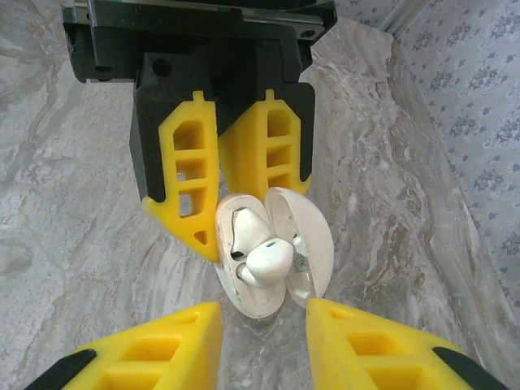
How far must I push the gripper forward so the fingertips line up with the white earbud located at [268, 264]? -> 15 mm
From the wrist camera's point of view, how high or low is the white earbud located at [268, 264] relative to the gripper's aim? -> Up 7 mm
